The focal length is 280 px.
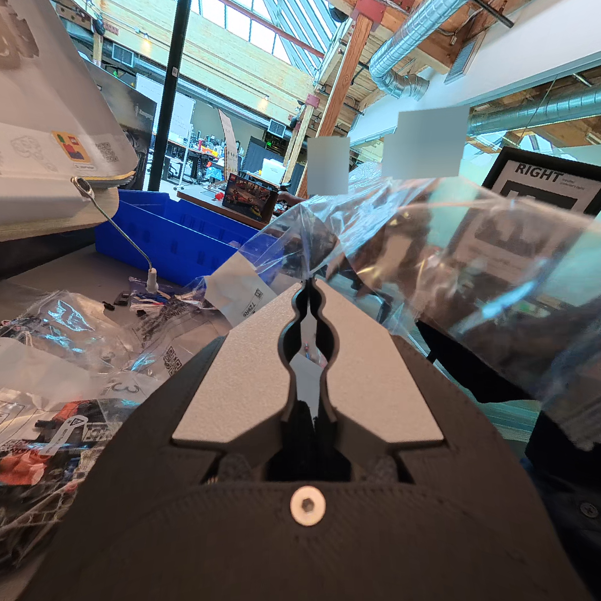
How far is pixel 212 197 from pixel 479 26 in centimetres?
371.1

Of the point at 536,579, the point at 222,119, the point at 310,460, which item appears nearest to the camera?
the point at 536,579

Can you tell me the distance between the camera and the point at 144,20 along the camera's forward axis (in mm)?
5264

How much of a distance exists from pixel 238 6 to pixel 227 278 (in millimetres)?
7012

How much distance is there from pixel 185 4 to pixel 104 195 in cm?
150.8

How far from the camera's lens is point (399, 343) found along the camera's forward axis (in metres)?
0.09

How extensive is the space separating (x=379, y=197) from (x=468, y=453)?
0.19 m

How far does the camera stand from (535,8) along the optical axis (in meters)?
2.48

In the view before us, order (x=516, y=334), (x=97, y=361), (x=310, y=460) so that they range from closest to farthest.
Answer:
(x=516, y=334), (x=310, y=460), (x=97, y=361)

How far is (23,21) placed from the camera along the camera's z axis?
17.3 centimetres

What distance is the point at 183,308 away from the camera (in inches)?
13.46

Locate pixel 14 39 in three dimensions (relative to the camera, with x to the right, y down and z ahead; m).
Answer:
(-0.156, -0.143, 0.166)

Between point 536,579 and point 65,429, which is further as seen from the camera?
point 65,429

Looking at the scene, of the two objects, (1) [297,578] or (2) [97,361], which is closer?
(1) [297,578]

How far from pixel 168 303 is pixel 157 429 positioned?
33.7 centimetres

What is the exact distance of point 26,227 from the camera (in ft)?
0.49

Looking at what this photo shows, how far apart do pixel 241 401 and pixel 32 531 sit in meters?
0.18

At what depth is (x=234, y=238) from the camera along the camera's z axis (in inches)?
25.60

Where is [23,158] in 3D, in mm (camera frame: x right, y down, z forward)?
(-134, -69, 145)

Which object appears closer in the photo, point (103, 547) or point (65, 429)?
point (103, 547)

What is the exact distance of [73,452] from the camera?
188 mm

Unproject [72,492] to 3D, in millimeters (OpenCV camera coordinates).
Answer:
(-137, 116, 171)

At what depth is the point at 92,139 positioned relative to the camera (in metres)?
0.19
